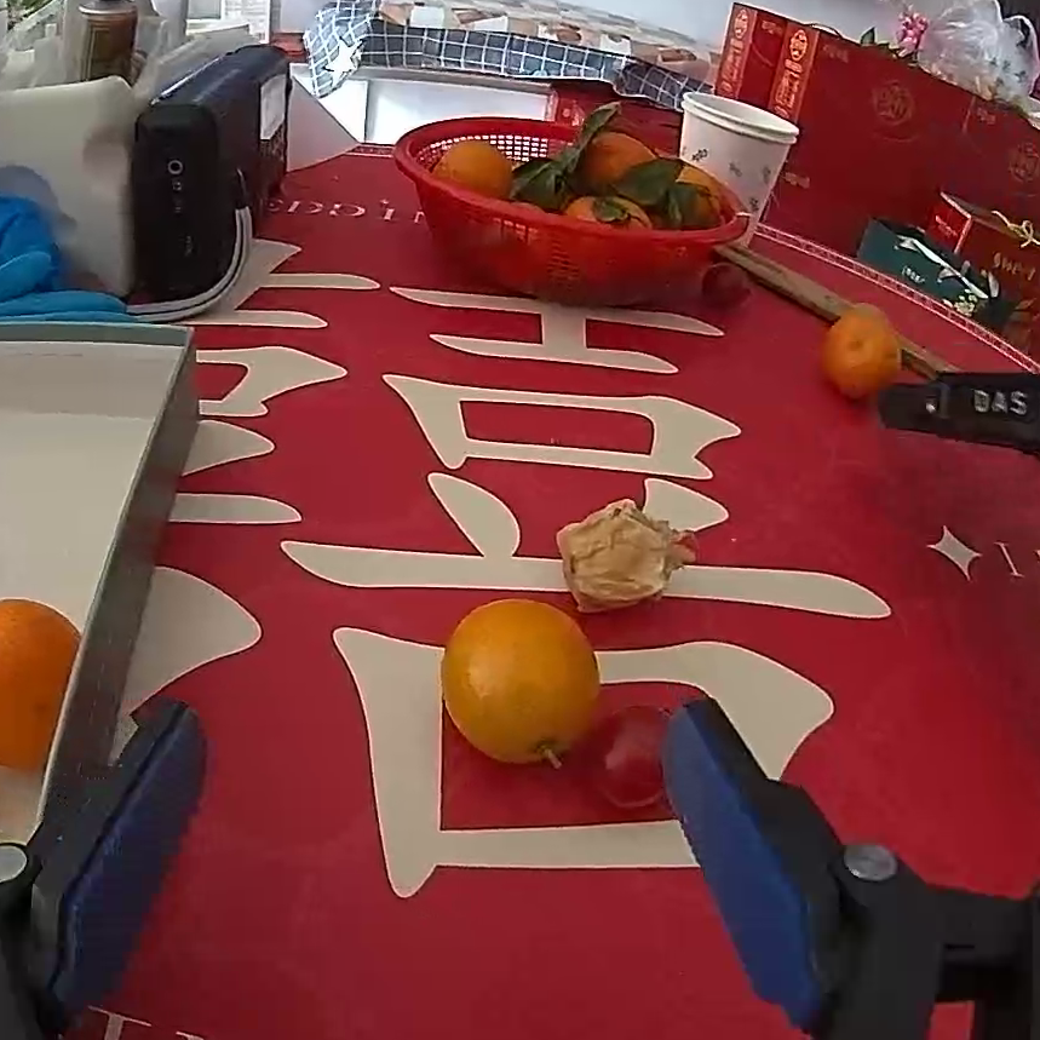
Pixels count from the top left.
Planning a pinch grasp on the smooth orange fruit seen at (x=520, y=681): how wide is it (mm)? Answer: Something like 34 millimetres.
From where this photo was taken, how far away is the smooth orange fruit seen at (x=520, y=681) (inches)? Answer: Maybe 5.8 inches.
